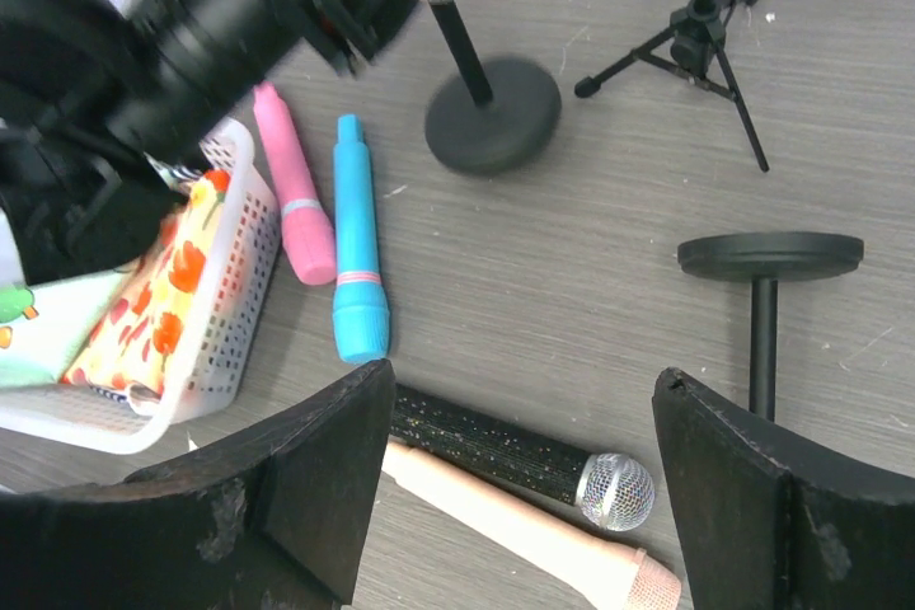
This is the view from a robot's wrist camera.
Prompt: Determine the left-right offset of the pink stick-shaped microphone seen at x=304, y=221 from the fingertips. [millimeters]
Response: Something like 191 millimeters to the left.

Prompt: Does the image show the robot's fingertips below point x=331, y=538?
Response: No.

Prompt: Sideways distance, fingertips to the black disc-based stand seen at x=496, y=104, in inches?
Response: That's 0.9 inches to the left.

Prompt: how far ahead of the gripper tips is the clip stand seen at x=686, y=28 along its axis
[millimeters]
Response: 312 millimeters ahead.

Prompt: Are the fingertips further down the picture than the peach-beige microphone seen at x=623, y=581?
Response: No.

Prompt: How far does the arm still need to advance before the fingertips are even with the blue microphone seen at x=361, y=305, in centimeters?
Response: Something like 20.1 centimeters.

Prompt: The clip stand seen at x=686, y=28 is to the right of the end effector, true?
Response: yes

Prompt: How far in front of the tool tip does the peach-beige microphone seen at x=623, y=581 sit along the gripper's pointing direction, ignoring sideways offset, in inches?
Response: About 0.3 inches, forward only.

